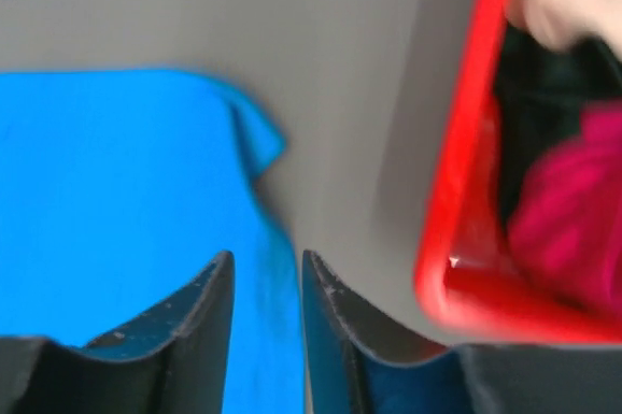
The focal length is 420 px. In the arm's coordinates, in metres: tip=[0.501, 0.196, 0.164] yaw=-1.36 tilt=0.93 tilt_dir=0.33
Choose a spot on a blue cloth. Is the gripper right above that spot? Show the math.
Blue cloth: pixel (89, 188)
Going straight down, the gripper lands at: (301, 241)
Gap right in the image ≈ -0.155 m
Gap up in the image ≈ 0.037 m
Image right, in the arm's axes = (cos(yaw), sin(yaw)) = (cos(-1.36), sin(-1.36)) = (0.209, -0.978)
Image up, in the arm's axes = (-sin(yaw), cos(yaw)) = (0.978, 0.209)
Move = gap right × image right + gap up × image up = -0.155 × (0.209, -0.978) + 0.037 × (0.978, 0.209) = (0.004, 0.159) m
Goal = tip + move = (0.501, 0.196) + (0.004, 0.159) = (0.505, 0.355) m
Length of the move = √(0.004² + 0.159²) = 0.159 m
Lined up (within 0.02 m)? 0.159 ≥ 0.02, so no
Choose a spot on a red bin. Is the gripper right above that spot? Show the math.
Red bin: pixel (472, 290)
Going straight down, the gripper lands at: (301, 241)
Gap right in the image ≈ 0.096 m
Gap up in the image ≈ -0.023 m
Image right, in the arm's axes = (cos(yaw), sin(yaw)) = (cos(-1.36), sin(-1.36)) = (0.209, -0.978)
Image up, in the arm's axes = (-sin(yaw), cos(yaw)) = (0.978, 0.209)
Move = gap right × image right + gap up × image up = 0.096 × (0.209, -0.978) + (-0.023) × (0.978, 0.209) = (-0.002, -0.099) m
Goal = tip + move = (0.501, 0.196) + (-0.002, -0.099) = (0.499, 0.097) m
Length of the move = √((-0.002)² + (-0.099)²) = 0.099 m
Lined up (within 0.02 m)? 0.099 ≥ 0.02, so no
